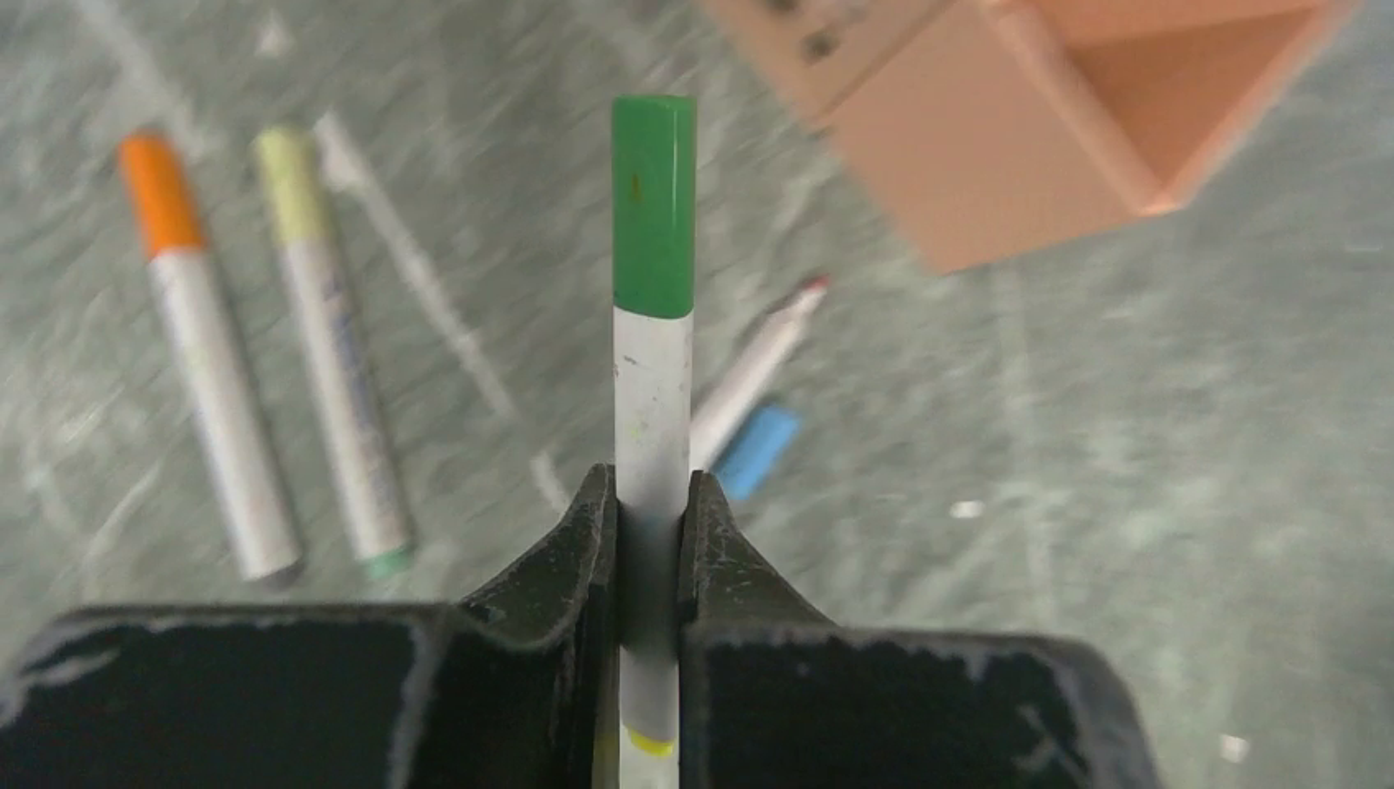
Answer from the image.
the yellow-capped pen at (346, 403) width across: 13 millimeters
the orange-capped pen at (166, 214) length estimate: 30 millimeters
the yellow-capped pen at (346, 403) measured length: 123 millimeters
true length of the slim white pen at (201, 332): 123 millimeters
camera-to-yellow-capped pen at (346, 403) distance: 190 millimeters
